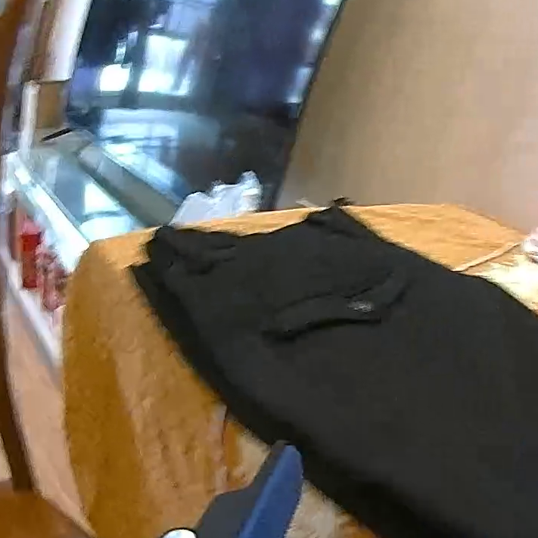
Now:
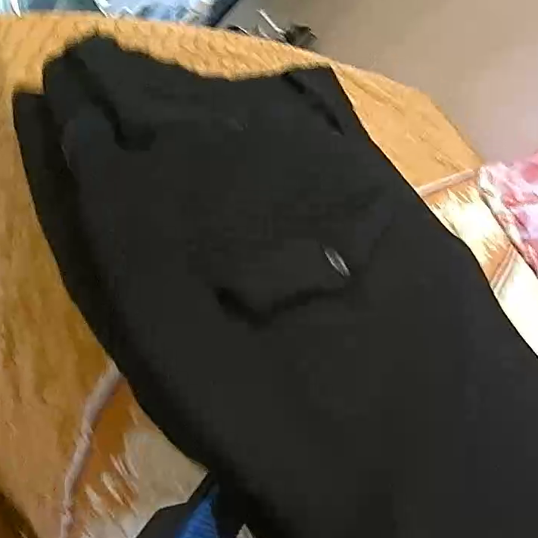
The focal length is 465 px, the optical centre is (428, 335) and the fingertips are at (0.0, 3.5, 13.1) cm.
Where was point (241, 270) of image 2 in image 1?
[277, 317]
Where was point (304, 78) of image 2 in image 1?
[321, 217]
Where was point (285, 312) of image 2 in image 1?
[315, 332]
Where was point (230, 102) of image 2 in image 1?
[264, 242]
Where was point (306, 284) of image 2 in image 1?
[331, 316]
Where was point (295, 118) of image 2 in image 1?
[317, 239]
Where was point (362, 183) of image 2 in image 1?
[379, 263]
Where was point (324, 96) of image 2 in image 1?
[337, 223]
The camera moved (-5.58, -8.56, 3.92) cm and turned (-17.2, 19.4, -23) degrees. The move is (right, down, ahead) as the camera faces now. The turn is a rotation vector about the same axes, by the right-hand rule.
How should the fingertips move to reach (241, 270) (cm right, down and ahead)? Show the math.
Same point in image 1: (277, 317)
Lens distortion: significant, but it mostly cancels in the depth
Without the rotation = (277, 317) rotated by (17.2, -19.4, 23) degrees = (111, 40)
Disparity in y = 40 - 270 = -230 px
Pixels from centre = 40 - 335 = -295 px
Depth = (focal length × move down - pixels from centre × move ahead) / disparity = (465 × (-8.56) - (-295) × 3.92) / (-230) = (-3980.4 - (-1156.4)) / (-230) = -2824 / (-230) = 12.3 cm
Right of the camera ≈ -5.3 cm
Down from the camera ≈ -1.8 cm
From the fingertips = (right, down, depth) - fingertips = (-5.3, -1.8, 12.3) - (0.0, 3.5, 13.1) = (-5.3, -5.3, -0.8) cm
If I closed now, would that point be between the fingertips? no
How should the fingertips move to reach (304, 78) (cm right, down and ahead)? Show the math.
Same point in image 1: (321, 217)
Lens distortion: too large to triangulate
Estimated depth ≈ 21.6 cm
Right of the camera ≈ -6.6 cm
Down from the camera ≈ -13.8 cm
From the fingertips = (right, down, depth) - fingertips = (-6.6, -13.8, 21.6) - (0.0, 3.5, 13.1) = (-6.6, -17.3, 8.5) cm
If I closed now, would that point be between the fingertips? no
